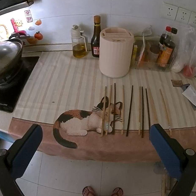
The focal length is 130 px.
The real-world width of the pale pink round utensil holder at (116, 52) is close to 0.142 m.
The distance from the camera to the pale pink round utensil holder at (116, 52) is 0.510 m.
